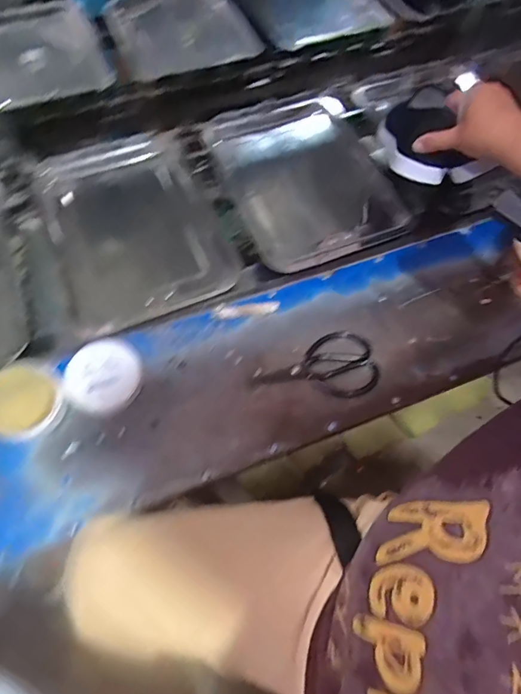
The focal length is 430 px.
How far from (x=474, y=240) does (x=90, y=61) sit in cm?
88.9

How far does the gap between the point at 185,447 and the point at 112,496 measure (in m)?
0.113

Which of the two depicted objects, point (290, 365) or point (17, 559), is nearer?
point (17, 559)

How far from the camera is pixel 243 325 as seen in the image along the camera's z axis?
26.13 inches

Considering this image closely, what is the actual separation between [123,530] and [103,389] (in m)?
0.201

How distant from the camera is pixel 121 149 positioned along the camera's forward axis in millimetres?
772

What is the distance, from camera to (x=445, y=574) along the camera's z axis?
0.228 metres

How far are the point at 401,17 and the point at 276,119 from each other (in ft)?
1.897

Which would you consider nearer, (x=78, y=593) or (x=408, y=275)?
(x=78, y=593)

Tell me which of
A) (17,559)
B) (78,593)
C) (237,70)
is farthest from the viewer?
(237,70)

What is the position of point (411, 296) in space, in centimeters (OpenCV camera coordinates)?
(24.9, -8.3, 71.2)

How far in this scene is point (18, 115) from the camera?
2.666ft

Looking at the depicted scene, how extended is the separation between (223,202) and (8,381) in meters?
0.462

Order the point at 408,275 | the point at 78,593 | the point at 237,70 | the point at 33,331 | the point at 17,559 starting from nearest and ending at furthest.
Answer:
the point at 78,593 < the point at 17,559 < the point at 33,331 < the point at 408,275 < the point at 237,70

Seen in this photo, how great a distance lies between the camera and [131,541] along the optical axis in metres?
0.478

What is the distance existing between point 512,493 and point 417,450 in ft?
3.478

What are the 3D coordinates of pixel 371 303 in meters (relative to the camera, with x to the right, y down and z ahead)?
(0.179, -0.070, 0.695)

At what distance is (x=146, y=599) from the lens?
0.465 metres

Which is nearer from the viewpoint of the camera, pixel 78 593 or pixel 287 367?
pixel 78 593

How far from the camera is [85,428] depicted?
587 millimetres

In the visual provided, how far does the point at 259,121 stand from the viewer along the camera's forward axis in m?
0.867

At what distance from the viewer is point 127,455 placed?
0.591 m

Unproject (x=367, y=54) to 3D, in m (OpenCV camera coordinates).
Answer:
(0.257, -0.706, 1.039)
